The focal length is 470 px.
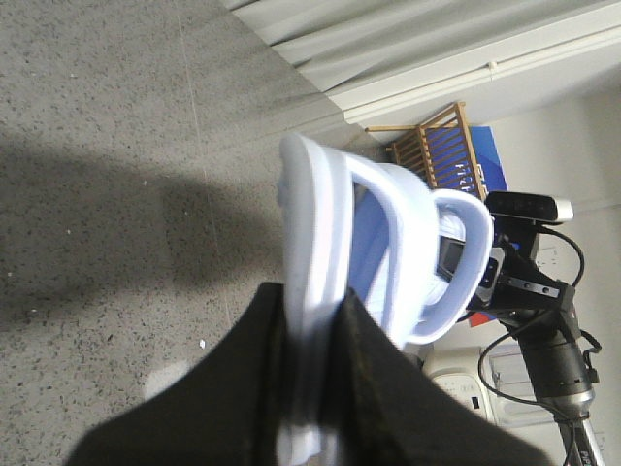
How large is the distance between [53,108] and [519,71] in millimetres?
1028

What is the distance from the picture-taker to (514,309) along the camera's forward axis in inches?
16.05

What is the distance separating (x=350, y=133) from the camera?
3.963ft

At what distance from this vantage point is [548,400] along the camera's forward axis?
497 millimetres

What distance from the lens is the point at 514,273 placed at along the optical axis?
1.351ft

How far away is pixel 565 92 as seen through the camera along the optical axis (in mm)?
1399

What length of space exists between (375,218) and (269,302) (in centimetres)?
7.9

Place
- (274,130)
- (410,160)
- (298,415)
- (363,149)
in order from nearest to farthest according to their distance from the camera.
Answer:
(298,415) → (274,130) → (363,149) → (410,160)

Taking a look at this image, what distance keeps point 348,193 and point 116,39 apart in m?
0.373

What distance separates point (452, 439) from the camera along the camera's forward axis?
6.0 centimetres

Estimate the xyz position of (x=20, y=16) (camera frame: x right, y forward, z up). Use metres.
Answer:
(-0.197, 0.324, 0.132)

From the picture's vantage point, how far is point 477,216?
297mm

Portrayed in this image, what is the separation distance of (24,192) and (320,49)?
61.9 cm

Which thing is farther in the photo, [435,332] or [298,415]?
[435,332]

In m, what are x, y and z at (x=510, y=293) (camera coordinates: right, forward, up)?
(0.170, 0.407, -0.070)

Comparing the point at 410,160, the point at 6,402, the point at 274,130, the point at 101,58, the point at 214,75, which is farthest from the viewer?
the point at 410,160

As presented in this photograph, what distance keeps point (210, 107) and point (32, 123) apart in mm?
250

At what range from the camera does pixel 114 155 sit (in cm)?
37.9

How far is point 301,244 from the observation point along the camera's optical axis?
11.1 cm

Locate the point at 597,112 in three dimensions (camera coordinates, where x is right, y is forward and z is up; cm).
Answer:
(90.1, 151.2, 31.3)

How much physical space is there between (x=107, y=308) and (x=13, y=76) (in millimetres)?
164

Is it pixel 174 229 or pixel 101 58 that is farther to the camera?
pixel 174 229

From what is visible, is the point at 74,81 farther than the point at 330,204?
Yes
